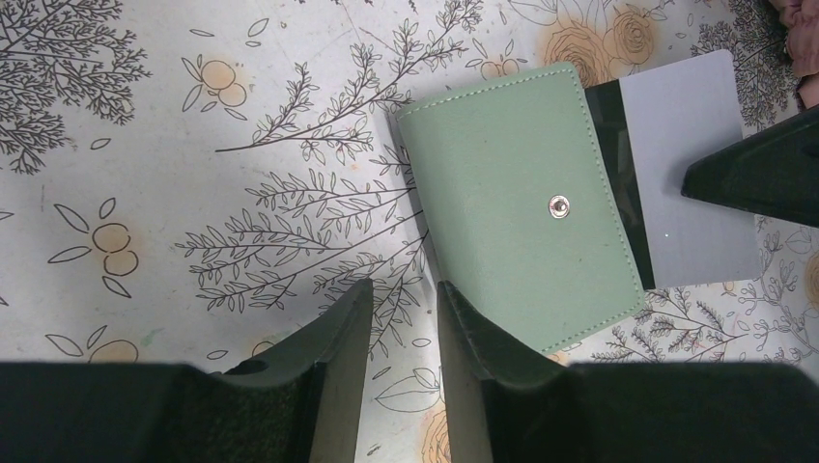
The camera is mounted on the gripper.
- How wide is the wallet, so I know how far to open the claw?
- In reality, the wallet is 0.074 metres wide.
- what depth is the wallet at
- The distance between the lens and the wallet is 0.154 metres.
